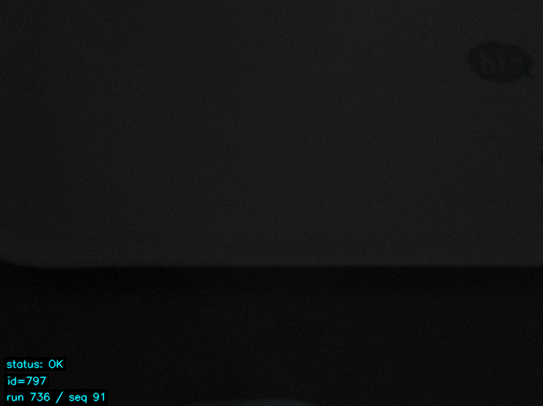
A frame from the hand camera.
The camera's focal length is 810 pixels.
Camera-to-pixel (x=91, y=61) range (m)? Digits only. 0.270
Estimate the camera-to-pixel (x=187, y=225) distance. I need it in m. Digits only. 0.272
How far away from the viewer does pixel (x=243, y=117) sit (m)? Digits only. 0.283
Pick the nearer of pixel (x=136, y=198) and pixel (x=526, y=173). pixel (x=136, y=198)
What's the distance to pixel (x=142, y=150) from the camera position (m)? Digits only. 0.271
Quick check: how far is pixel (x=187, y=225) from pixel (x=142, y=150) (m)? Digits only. 0.029
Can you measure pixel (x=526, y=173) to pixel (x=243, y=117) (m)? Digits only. 0.112
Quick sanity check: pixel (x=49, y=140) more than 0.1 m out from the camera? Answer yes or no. Yes
